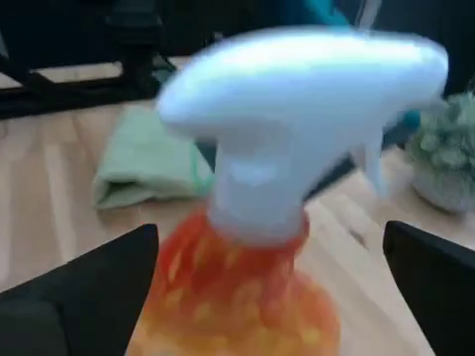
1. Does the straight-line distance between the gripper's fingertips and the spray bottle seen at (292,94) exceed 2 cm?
yes
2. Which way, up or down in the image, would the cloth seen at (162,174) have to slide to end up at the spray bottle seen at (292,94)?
up
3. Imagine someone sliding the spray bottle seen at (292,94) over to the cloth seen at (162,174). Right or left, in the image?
left
